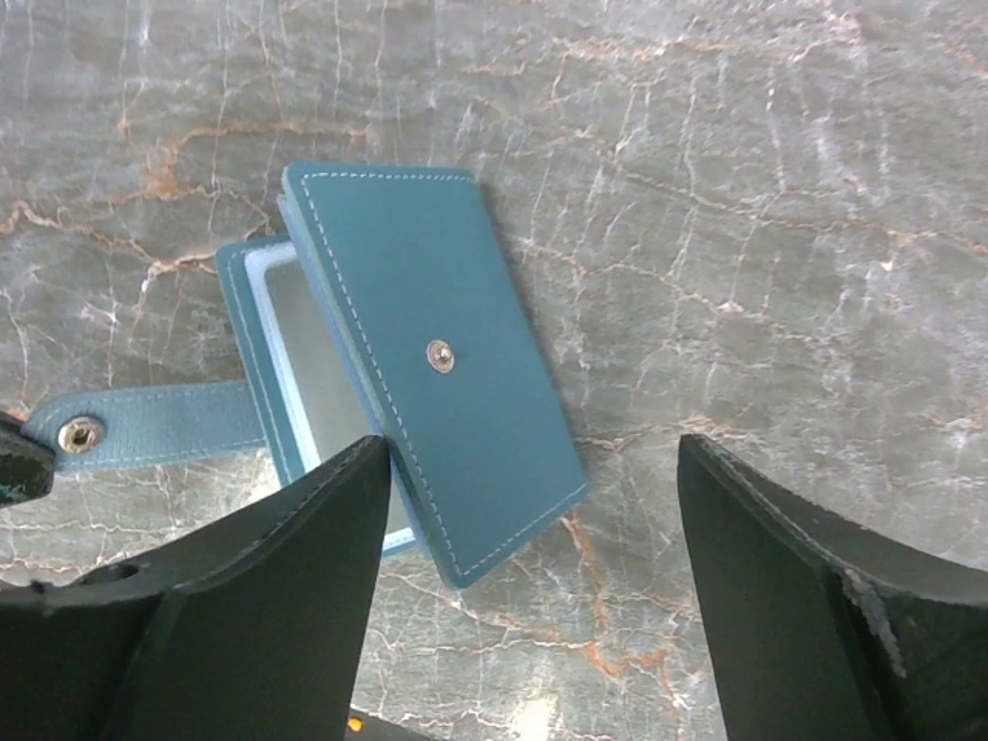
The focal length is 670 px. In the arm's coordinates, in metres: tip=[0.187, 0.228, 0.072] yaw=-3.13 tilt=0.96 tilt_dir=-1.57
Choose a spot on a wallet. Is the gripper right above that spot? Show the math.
Wallet: pixel (377, 312)
Spot straight below the gripper: (533, 444)
Offset right in the picture ≈ -0.037 m
Offset up in the picture ≈ 0.032 m
Picture right, in the arm's axes = (cos(yaw), sin(yaw)) = (cos(-3.13), sin(-3.13)) = (-1.000, -0.012)
Picture up, in the arm's axes = (-sin(yaw), cos(yaw)) = (0.012, -1.000)
Move = offset right · picture right + offset up · picture up = -0.037 · (-1.000, -0.012) + 0.032 · (0.012, -1.000) = (0.037, -0.032) m
Goal = tip + move = (0.187, 0.228) + (0.037, -0.032) = (0.224, 0.196) m
Length of the move = √(0.037² + (-0.032)²) = 0.049 m
Lined up (within 0.02 m)? 0.049 ≥ 0.02, so no
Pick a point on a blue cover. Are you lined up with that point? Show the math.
Blue cover: pixel (391, 227)
Spot straight below the gripper: (533, 444)
Offset right in the picture ≈ -0.036 m
Offset up in the picture ≈ 0.055 m
Picture right, in the arm's axes = (cos(yaw), sin(yaw)) = (cos(-3.13), sin(-3.13)) = (-1.000, -0.012)
Picture up, in the arm's axes = (-sin(yaw), cos(yaw)) = (0.012, -1.000)
Move = offset right · picture right + offset up · picture up = -0.036 · (-1.000, -0.012) + 0.055 · (0.012, -1.000) = (0.037, -0.055) m
Goal = tip + move = (0.187, 0.228) + (0.037, -0.055) = (0.224, 0.173) m
Length of the move = √(0.037² + (-0.055)²) = 0.066 m
Lined up (within 0.02 m)? 0.066 ≥ 0.02, so no
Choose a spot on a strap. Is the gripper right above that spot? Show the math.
Strap: pixel (155, 425)
Spot straight below the gripper: (533, 444)
Offset right in the picture ≈ -0.101 m
Offset up in the picture ≈ 0.006 m
Picture right, in the arm's axes = (cos(yaw), sin(yaw)) = (cos(-3.13), sin(-3.13)) = (-1.000, -0.012)
Picture up, in the arm's axes = (-sin(yaw), cos(yaw)) = (0.012, -1.000)
Move = offset right · picture right + offset up · picture up = -0.101 · (-1.000, -0.012) + 0.006 · (0.012, -1.000) = (0.101, -0.005) m
Goal = tip + move = (0.187, 0.228) + (0.101, -0.005) = (0.288, 0.223) m
Length of the move = √(0.101² + (-0.005)²) = 0.101 m
Lined up (within 0.02 m)? 0.101 ≥ 0.02, so no
